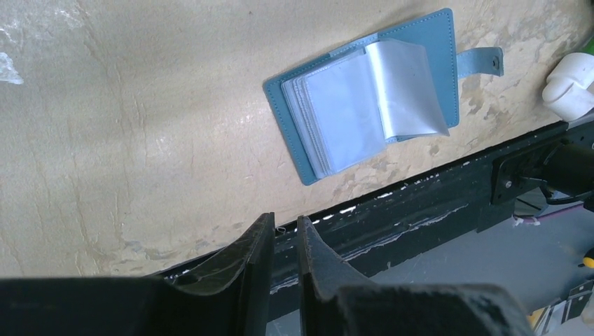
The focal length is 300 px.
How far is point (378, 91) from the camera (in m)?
0.255
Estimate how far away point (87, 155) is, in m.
0.204
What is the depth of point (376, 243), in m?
0.347
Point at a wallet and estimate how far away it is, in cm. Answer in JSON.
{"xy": [368, 98], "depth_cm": 24.6}
